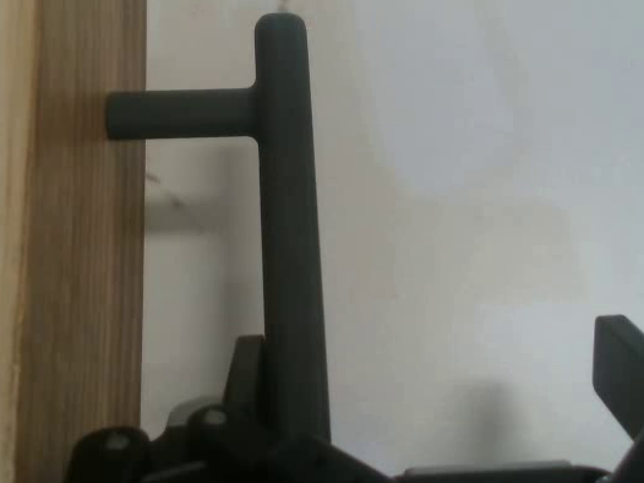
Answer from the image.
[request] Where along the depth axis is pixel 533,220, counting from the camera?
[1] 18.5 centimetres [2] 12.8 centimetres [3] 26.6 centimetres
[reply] 3
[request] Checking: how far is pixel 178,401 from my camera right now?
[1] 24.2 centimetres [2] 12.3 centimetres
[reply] 1
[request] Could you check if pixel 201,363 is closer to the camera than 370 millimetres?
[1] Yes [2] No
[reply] 1
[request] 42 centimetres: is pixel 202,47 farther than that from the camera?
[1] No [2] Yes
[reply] 1
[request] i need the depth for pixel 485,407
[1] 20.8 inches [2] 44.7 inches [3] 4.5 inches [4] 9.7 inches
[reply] 4
